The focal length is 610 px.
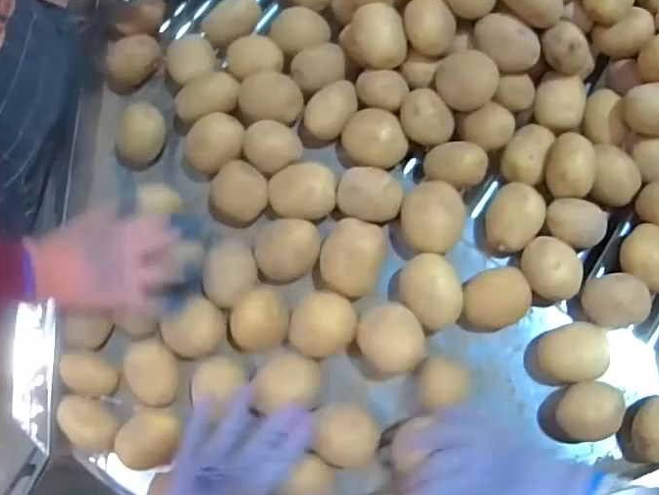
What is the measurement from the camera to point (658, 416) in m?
0.49

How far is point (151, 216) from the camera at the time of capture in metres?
0.58

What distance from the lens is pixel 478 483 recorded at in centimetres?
44.1

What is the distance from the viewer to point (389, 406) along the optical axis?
570 mm

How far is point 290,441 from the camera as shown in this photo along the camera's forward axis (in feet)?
1.70
